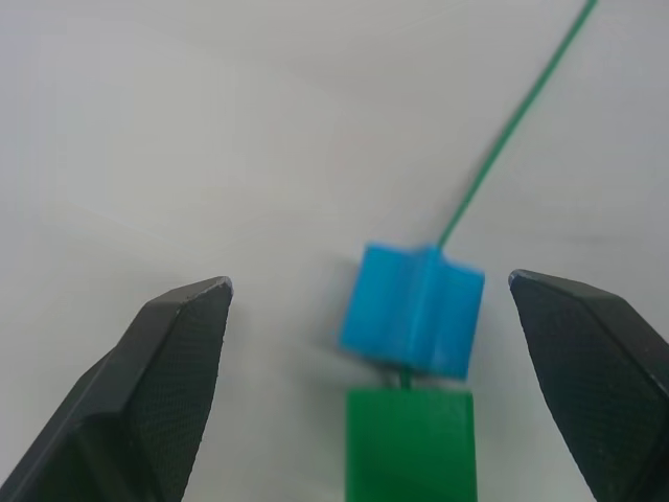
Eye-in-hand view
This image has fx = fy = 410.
Checking: how far is the dark green block at pixel (410, 442) from my camera right now?
(A) 8.2 cm
(B) 4.4 cm
Answer:
A
the depth at the blue block at pixel (413, 310)?
(A) 6.2 cm
(B) 14.2 cm
(C) 4.1 cm
(D) 9.4 cm
Answer:
D
How do pixel (205, 391) and pixel (305, 268) compare, which is closer to the camera?
(A) pixel (305, 268)
(B) pixel (205, 391)
Answer:
B
Depth estimate for pixel (382, 277), please.
(A) 4.7 cm
(B) 2.2 cm
(C) 1.0 cm
(D) 10.0 cm
Answer:
D
Checking: how far is pixel (457, 358) from my camera right now?
(A) 15.4 cm
(B) 25.1 cm
(C) 9.4 cm
Answer:
C
I'd like the distance from the camera to pixel (391, 434).
(A) 13.8 cm
(B) 8.3 cm
Answer:
B
what depth is pixel (395, 358) at
(A) 2.5 cm
(B) 17.8 cm
(C) 9.3 cm
(D) 4.8 cm
Answer:
C
In this picture, how far from the camera is pixel (561, 300)?
(A) 7.8 cm
(B) 14.2 cm
Answer:
A
